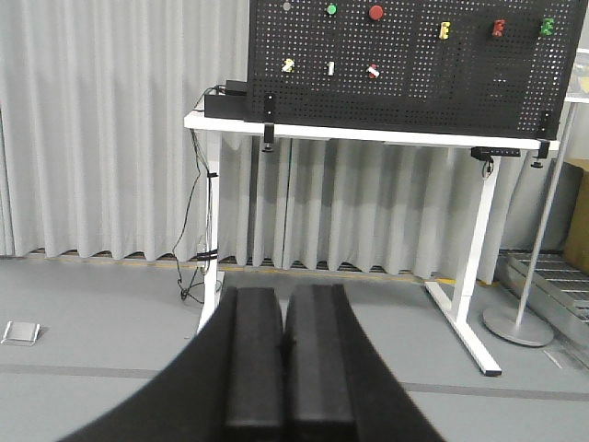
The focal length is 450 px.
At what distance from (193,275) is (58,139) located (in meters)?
0.888

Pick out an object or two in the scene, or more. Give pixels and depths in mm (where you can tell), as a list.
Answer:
- board (406, 82): 1372 mm
- red knob (376, 12)

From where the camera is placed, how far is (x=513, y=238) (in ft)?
8.138

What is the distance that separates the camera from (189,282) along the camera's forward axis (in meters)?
2.110

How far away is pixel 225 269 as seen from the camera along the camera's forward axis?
2.277m

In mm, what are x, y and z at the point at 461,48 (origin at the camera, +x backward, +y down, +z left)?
(-1347, -452, -522)

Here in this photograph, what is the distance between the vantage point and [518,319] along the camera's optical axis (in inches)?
76.79

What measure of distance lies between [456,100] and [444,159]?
78.7 centimetres

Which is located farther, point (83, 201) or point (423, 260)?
point (423, 260)

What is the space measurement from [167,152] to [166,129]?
10.7 centimetres

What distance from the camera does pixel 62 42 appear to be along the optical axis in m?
1.963

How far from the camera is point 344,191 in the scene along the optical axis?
2187 millimetres

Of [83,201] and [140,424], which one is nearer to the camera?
[140,424]

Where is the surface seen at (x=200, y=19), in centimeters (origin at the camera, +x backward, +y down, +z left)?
(-197.6, -78.8, 36.7)

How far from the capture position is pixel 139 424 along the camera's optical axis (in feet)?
0.222

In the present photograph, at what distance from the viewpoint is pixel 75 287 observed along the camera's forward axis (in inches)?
78.02

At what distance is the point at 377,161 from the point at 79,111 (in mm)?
1374
